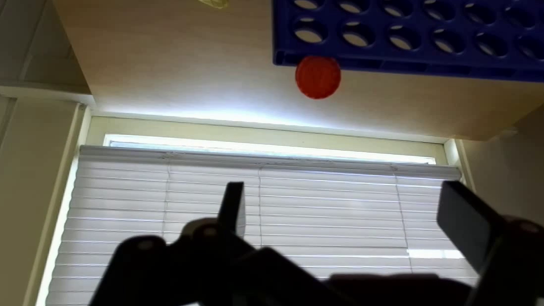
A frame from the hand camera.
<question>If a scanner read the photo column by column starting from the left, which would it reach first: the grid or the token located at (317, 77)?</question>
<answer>the token</answer>
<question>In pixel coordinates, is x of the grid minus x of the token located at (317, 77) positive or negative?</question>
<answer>positive</answer>
